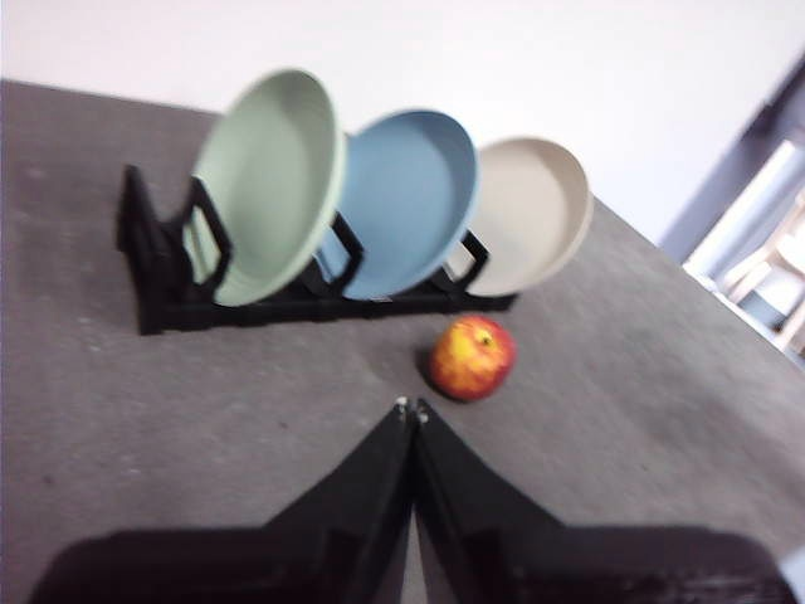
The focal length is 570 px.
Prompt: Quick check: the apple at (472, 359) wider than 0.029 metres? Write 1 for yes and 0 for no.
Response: 1

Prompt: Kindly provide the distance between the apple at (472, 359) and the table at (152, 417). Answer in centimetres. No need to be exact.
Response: Estimated: 24 centimetres.

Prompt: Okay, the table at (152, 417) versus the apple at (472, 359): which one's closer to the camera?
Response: The table.

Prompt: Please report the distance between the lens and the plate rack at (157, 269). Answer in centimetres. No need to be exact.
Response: That's 41 centimetres.

